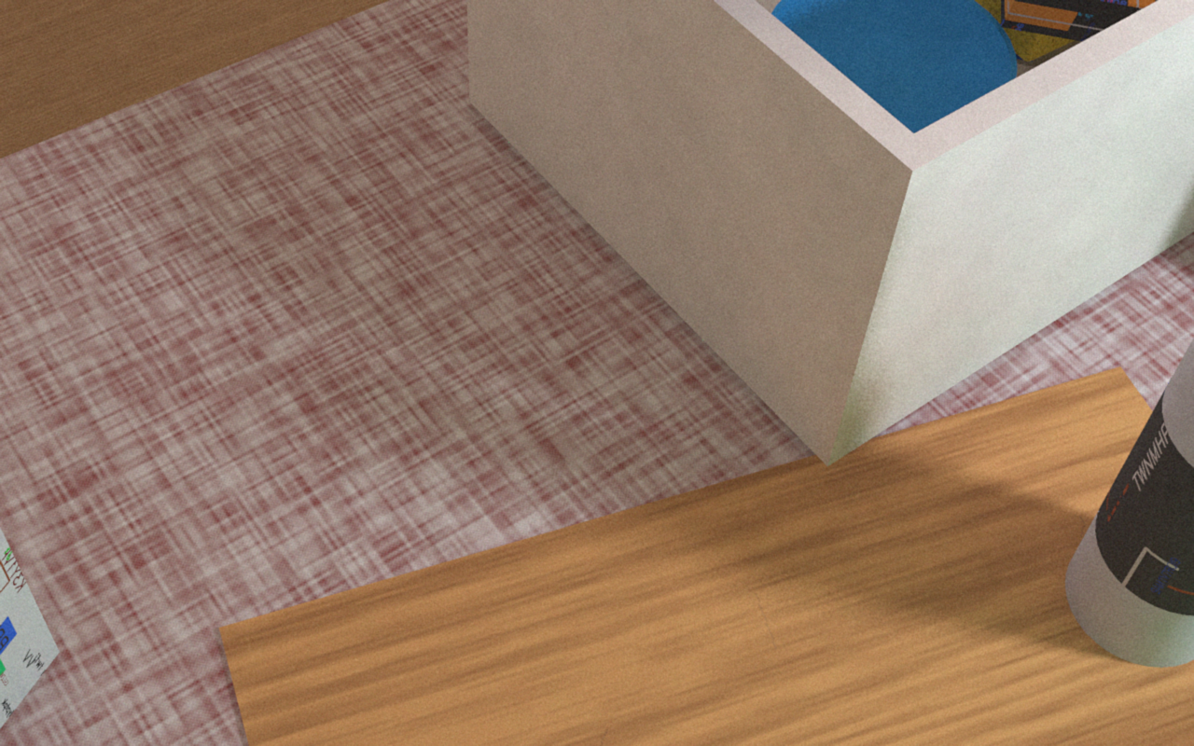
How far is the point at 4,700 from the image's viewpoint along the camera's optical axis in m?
0.557

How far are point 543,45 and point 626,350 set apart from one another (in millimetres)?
135

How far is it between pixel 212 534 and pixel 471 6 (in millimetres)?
267

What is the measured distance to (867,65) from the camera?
0.786 meters

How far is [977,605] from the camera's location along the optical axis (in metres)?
0.610

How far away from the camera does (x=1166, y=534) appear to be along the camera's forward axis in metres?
0.540

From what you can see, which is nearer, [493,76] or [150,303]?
[150,303]

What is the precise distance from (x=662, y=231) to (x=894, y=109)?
0.167 m

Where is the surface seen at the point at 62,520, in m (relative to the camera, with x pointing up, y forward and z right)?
(-0.057, 0.616, -0.208)

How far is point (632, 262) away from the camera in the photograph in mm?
704

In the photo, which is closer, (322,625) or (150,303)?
(322,625)

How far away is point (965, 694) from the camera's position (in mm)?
587

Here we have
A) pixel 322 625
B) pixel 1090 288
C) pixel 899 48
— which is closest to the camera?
pixel 322 625

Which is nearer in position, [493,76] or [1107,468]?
[1107,468]

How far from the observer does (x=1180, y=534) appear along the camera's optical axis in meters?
0.535

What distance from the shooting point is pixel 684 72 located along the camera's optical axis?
59.6 cm

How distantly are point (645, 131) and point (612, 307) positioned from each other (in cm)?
8.8

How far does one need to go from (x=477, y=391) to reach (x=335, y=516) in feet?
0.270

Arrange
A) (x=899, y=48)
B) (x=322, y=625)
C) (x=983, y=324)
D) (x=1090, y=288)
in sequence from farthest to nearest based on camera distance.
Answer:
(x=899, y=48)
(x=1090, y=288)
(x=983, y=324)
(x=322, y=625)

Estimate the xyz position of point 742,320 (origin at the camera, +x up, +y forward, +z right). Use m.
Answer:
(0.022, 0.648, 0.059)

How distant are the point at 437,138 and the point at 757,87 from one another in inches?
9.20

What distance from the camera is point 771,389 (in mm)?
654

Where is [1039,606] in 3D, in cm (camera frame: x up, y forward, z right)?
(-9.0, 61.1, 17.1)
